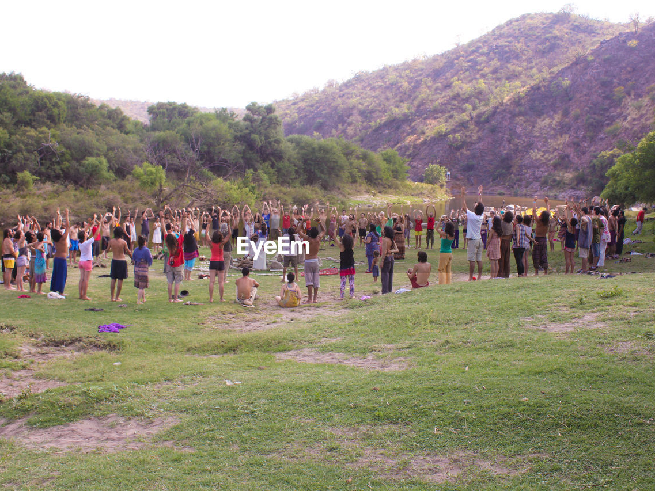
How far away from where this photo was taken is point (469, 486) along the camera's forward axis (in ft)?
13.5

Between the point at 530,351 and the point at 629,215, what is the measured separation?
3039 cm

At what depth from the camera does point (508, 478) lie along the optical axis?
4176 millimetres

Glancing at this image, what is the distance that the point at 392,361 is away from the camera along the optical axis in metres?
7.16

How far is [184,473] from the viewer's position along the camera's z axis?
460 cm

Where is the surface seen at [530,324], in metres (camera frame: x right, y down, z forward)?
(3.01, 1.18, 7.63)

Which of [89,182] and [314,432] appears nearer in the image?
[314,432]

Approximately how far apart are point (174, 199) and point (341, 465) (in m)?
42.7

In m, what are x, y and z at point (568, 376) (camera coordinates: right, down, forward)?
(2.64, 1.44, 5.66)

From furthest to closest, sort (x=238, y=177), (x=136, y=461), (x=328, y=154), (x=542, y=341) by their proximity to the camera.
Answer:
(x=328, y=154)
(x=238, y=177)
(x=542, y=341)
(x=136, y=461)

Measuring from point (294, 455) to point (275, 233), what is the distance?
18279mm

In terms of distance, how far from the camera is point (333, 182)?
231ft

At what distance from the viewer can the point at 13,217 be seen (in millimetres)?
36016

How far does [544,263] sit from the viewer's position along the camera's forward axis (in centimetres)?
1311

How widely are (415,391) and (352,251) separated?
250 inches

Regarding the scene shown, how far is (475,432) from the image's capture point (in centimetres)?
486

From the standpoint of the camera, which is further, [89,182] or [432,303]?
[89,182]

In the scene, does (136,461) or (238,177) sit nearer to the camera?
(136,461)

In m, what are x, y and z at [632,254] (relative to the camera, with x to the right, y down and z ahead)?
(9.80, 0.30, 16.54)

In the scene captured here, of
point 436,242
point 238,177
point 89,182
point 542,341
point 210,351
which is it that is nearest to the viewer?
point 542,341

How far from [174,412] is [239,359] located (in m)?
1.95

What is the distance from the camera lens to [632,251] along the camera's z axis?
57.6 ft

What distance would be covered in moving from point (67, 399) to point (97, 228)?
9.77 meters
